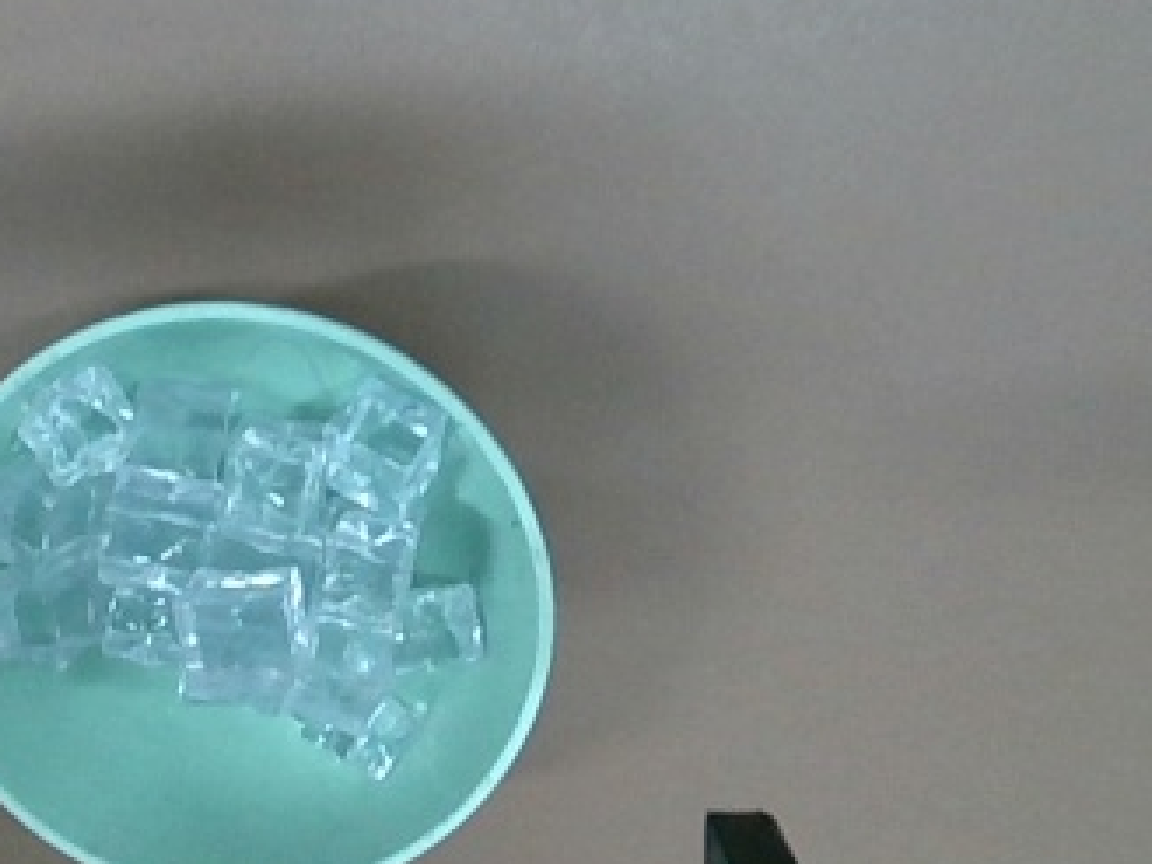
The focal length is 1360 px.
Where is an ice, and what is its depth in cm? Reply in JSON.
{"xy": [78, 421], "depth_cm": 29.6}
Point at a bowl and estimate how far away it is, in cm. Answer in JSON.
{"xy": [187, 799], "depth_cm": 31.2}
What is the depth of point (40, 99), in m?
0.31
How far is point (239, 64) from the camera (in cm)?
30.6
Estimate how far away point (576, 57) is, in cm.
30.4
